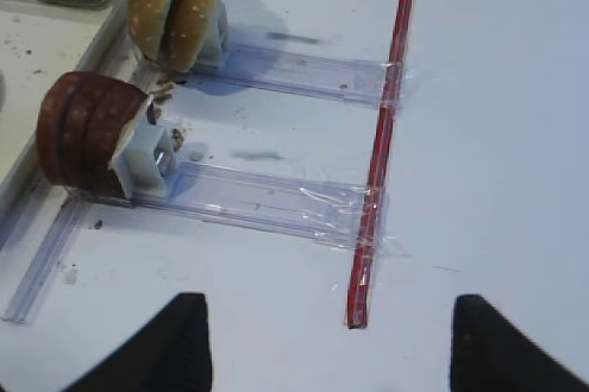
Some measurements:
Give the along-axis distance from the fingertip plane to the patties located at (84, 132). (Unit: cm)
About 18.2 centimeters
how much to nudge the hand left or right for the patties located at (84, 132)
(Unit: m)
Left by 0.122 meters
